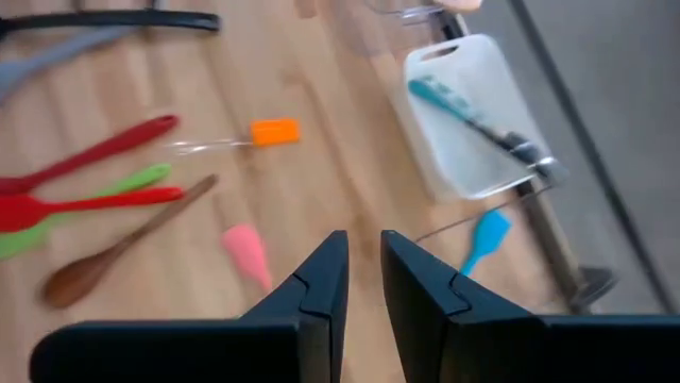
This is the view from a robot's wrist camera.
How distant is the spot at [123, 263] from the spot at [256, 110]?
1: 24.3 cm
2: 11.2 cm
1
How far from the camera would you say the spot at [27, 279] is?
1: 141.1 cm
2: 37.3 cm
3: 58.1 cm
4: 90.6 cm
2
Between the spot at [71, 350] and the spot at [164, 179], what's closest to the camera?
1: the spot at [164, 179]
2: the spot at [71, 350]
2
Checking: how far is the spot at [256, 110] from my camera right now?
1: 45.9 cm
2: 217.0 cm
3: 99.8 cm
4: 21.1 cm
1
Tell me which of the spot at [123, 263] and the spot at [271, 78] sits nearer to the lens.
1: the spot at [271, 78]
2: the spot at [123, 263]
2
Depth to the spot at [347, 228], please.
1: 21.6 cm
2: 5.0 cm
3: 44.9 cm
4: 10.4 cm
3
Between the spot at [271, 78] and the spot at [164, 179], what's the distance?
1: 37.1 cm
2: 9.8 cm
3: 71.9 cm
4: 19.1 cm
4
